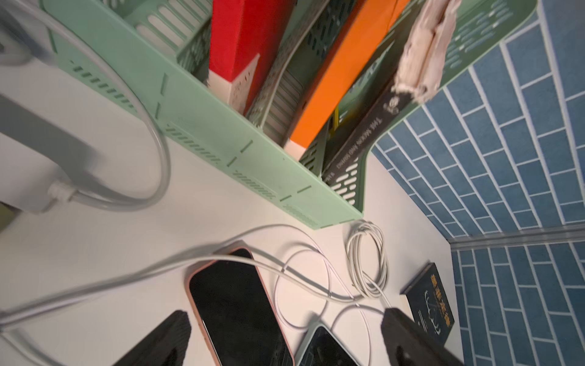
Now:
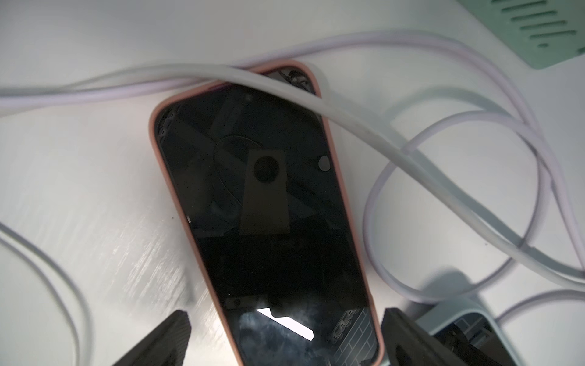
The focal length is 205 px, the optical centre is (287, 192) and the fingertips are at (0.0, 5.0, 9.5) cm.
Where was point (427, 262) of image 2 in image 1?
[300, 312]
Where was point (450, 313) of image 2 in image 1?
[313, 331]
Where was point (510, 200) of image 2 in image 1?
[320, 276]
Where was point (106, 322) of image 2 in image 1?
out of view
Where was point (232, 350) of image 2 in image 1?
out of view
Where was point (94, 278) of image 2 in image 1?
out of view
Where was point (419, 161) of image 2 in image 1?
[288, 270]
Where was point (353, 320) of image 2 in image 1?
[282, 354]
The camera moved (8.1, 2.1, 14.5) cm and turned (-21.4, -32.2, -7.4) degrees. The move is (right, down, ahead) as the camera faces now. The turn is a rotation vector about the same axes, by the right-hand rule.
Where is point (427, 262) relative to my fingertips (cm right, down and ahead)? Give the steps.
Match in image 1: (300, 312)
Lens distortion: small, but non-square pixels can throw off triangulation
Depth by eye ≈ 11.5 cm
Right of the camera ≈ 7.9 cm
Down from the camera ≈ 3.7 cm
Offset = (right, down, depth) - fingertips = (7.9, 3.7, 11.5) - (0.0, 5.0, 9.5) = (7.9, -1.3, 2.0) cm
If I closed now, would that point be between the fingertips? no
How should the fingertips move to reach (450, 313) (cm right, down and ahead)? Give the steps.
Match in image 1: (313, 331)
Lens distortion: small, but non-square pixels can throw off triangulation
Depth by eye ≈ 11.1 cm
Right of the camera ≈ 8.9 cm
Down from the camera ≈ 6.1 cm
Offset = (right, down, depth) - fingertips = (8.9, 6.1, 11.1) - (0.0, 5.0, 9.5) = (8.9, 1.1, 1.6) cm
If I closed now, would that point be between the fingertips? no
